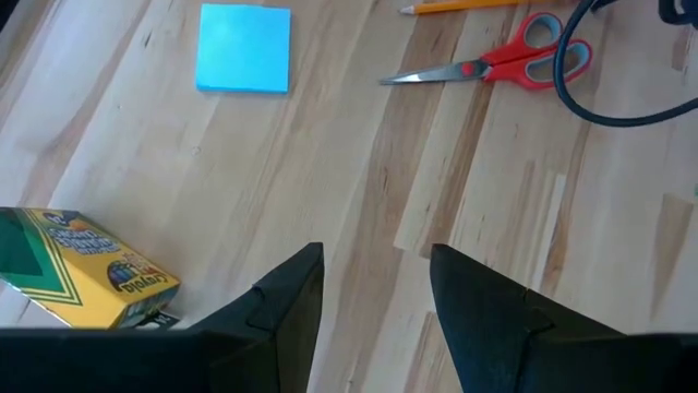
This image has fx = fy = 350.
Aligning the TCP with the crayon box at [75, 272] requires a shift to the left.
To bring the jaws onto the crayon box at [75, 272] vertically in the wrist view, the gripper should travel 53 mm down.
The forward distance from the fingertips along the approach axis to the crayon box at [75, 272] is 78 mm.
